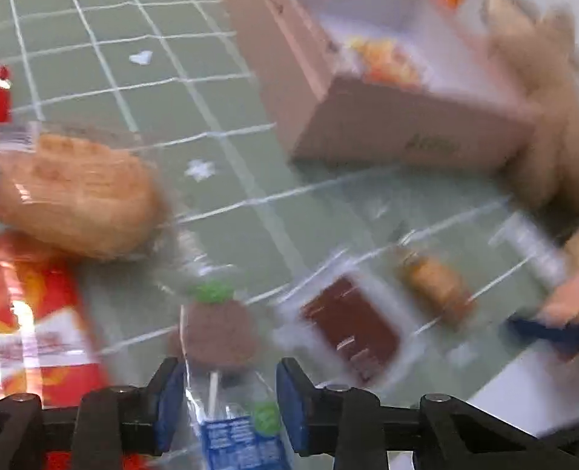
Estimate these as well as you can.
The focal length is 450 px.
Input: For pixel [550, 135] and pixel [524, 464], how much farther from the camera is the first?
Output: Something like 0.255 m.
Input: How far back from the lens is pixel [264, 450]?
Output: 0.164 m.
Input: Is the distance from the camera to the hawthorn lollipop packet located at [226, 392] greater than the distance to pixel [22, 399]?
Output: Yep.
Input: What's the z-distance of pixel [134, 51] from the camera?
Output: Looks like 0.277 m.
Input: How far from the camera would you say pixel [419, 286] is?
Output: Roughly 0.242 m.
